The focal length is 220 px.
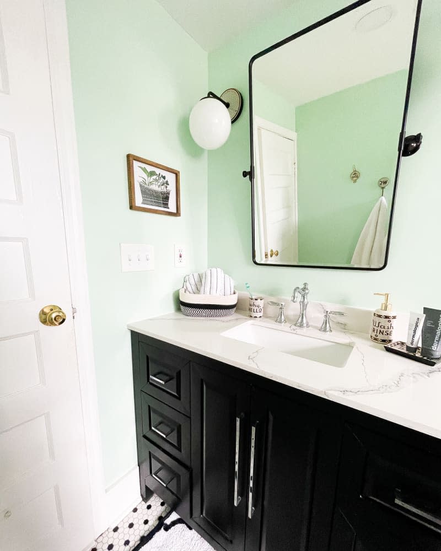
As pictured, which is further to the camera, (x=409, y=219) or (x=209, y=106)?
(x=209, y=106)

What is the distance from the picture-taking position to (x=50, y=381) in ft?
2.63

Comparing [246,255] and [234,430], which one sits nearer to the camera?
[234,430]

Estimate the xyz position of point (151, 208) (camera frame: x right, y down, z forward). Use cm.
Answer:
(-32, -32, 106)

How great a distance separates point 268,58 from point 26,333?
149 cm

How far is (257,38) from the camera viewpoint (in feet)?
3.55

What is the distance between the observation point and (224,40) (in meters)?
1.17

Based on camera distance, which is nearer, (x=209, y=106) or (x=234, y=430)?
(x=234, y=430)

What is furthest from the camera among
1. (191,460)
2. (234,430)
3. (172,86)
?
(172,86)

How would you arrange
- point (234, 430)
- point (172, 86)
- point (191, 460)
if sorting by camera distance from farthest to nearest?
1. point (172, 86)
2. point (191, 460)
3. point (234, 430)

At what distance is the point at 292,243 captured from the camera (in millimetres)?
1111

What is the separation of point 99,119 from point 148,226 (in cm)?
44

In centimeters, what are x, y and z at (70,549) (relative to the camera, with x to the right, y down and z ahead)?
(-60, 110, 90)

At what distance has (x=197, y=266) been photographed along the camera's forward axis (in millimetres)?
1367

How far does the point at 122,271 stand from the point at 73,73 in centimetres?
73

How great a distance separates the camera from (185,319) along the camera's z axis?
44.2 inches

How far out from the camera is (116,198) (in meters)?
0.94

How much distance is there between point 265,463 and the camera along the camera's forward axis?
2.29 feet

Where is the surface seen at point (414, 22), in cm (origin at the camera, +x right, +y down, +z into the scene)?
(65, -84, 75)

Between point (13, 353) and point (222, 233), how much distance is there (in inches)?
41.3

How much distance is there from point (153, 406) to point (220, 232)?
3.17ft

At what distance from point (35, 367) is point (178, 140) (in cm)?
117

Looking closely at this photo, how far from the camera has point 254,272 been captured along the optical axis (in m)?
1.25
